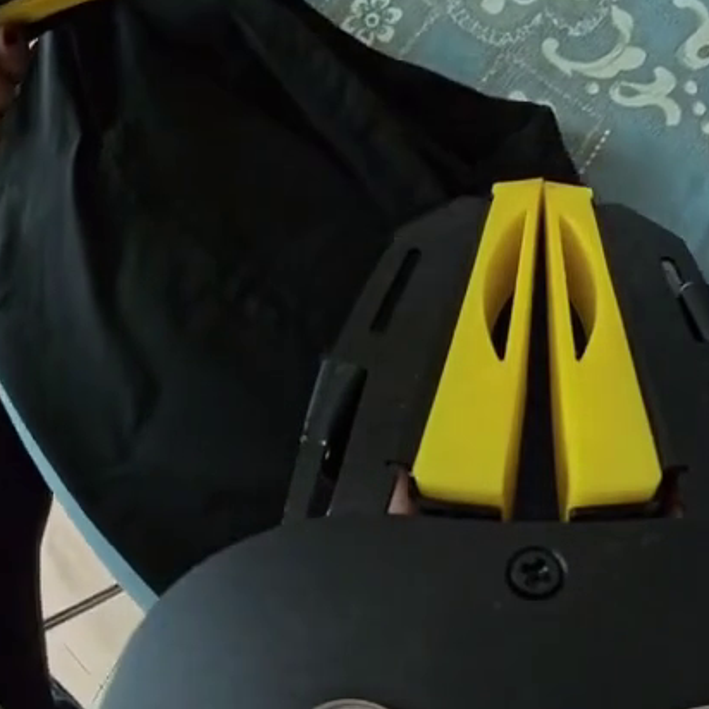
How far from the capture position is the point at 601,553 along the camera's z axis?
0.050 m

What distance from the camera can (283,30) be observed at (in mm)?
241

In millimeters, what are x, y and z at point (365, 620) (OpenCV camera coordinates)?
(-1, 30, 54)

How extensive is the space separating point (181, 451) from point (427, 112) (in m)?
0.237

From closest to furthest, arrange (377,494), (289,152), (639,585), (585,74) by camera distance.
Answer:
(639,585) < (377,494) < (585,74) < (289,152)

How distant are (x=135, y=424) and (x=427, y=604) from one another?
0.295 m

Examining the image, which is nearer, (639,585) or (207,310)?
(639,585)

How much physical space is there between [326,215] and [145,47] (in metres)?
0.201

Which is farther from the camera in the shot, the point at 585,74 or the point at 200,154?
the point at 200,154

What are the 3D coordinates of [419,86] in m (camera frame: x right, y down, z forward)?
(0.027, -0.133, 0.219)

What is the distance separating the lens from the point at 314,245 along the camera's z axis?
0.822ft

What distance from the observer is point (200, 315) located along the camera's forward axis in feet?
0.924

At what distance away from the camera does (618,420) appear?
0.065 metres

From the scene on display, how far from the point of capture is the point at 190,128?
28.1 cm

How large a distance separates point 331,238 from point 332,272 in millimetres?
17

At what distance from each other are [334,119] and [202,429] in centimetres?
18.6

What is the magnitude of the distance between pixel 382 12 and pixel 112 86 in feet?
0.683

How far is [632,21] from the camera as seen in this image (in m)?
0.183

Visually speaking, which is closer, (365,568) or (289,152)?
(365,568)

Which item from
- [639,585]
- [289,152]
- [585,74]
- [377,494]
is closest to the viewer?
[639,585]

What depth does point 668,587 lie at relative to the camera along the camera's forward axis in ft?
0.149

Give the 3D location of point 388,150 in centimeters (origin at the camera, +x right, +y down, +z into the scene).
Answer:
(1.3, -9.8, 22.4)

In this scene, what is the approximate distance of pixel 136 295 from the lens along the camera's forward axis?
30.1 centimetres
